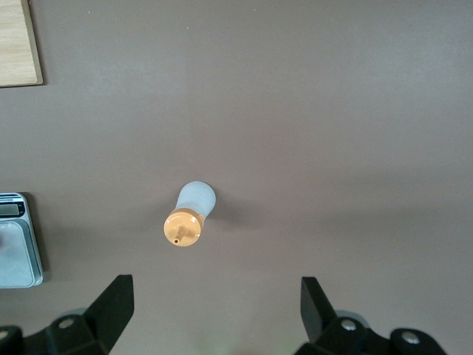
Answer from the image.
Q: I'm aiming for the sauce at <190, 217>: left or right from here?
A: left
